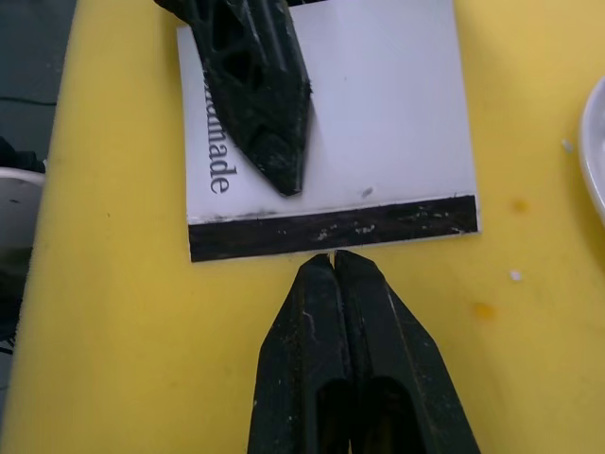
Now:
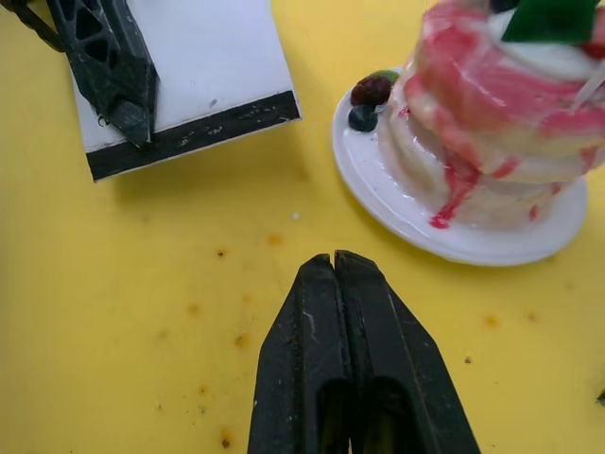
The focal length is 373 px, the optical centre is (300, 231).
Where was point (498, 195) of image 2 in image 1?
out of view
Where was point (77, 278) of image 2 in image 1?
[196, 315]
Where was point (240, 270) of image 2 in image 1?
hidden
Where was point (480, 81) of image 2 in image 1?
out of view
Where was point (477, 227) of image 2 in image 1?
out of view
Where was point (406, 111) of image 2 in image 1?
out of view
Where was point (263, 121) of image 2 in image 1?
moved
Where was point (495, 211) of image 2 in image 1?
out of view
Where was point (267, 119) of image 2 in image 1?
moved
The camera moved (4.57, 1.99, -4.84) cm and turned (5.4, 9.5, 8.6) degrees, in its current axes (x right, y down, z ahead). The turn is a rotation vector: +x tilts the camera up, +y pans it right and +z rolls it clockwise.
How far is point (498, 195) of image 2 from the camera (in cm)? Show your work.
Match in image 1: out of view, so can't triangulate
Depth: about 14.7 cm
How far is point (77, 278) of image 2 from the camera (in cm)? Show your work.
Match in image 1: (196, 315)
Lens distortion: small
Without the rotation = (196, 315) rotated by (-5.4, -9.5, -8.6) degrees = (140, 380)
Disparity in y = 380 - 278 = 102 px
Pixels from centre = 380 - 231 = 149 px
Depth = (focal length * move down - pixels from centre * move ahead) / disparity = (373 * 1.99 - 149 * (-4.84)) / 102 = (742.27 - (-721.16)) / 102 = 1463.43 / 102 = 14.3 cm
